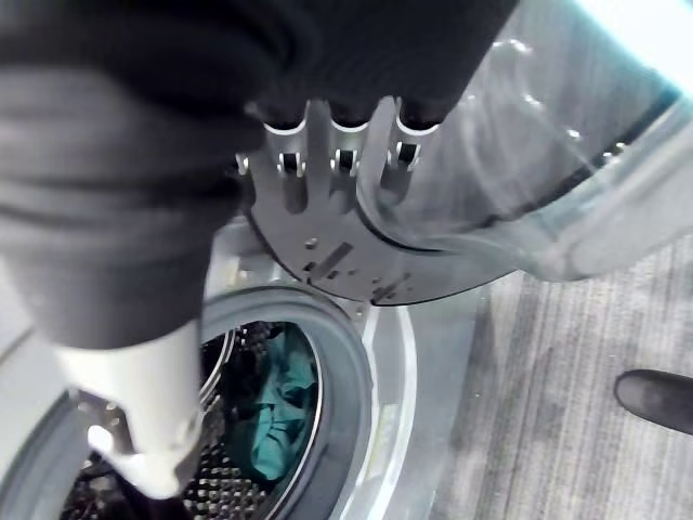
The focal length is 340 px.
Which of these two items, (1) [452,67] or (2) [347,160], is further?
(2) [347,160]

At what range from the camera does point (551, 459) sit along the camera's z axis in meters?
0.555

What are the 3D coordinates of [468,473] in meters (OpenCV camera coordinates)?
(0.231, 0.346, 0.621)

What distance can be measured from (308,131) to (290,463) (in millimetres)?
426

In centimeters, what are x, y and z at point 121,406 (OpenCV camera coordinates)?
(-4.6, 2.7, 7.4)

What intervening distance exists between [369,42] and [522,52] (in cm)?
17.5

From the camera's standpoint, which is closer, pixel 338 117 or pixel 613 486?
pixel 338 117

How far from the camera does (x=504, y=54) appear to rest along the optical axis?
19.4cm

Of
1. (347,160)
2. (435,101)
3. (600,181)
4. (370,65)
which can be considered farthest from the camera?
(600,181)

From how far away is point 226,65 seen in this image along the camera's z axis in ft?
0.170

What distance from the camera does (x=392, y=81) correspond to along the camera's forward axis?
7.5 centimetres

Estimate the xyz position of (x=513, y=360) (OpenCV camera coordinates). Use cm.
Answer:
(30.6, 14.0, 60.8)

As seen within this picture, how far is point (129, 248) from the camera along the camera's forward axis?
0.186ft

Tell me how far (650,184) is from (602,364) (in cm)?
46.3

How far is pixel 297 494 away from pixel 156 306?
48.0cm

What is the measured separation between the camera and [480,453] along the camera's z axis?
0.623 meters

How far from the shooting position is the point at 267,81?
60 millimetres

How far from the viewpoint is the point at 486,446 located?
0.620m

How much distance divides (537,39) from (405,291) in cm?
21.2

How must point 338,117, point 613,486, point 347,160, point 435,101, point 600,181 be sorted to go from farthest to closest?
point 613,486
point 600,181
point 347,160
point 338,117
point 435,101

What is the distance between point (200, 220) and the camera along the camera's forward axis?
63 millimetres

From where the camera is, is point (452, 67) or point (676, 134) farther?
point (676, 134)

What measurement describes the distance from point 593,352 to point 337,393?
417 millimetres
